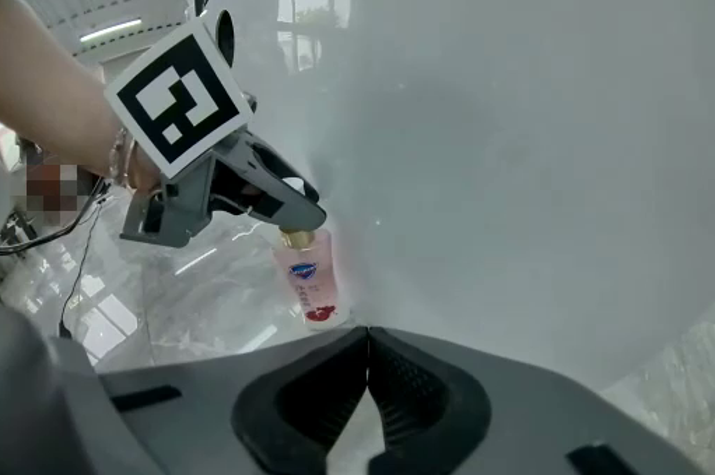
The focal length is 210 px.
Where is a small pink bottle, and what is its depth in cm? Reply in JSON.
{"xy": [318, 305], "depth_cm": 29.3}
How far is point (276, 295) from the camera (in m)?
0.400
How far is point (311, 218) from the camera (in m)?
0.189
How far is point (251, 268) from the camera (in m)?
0.454
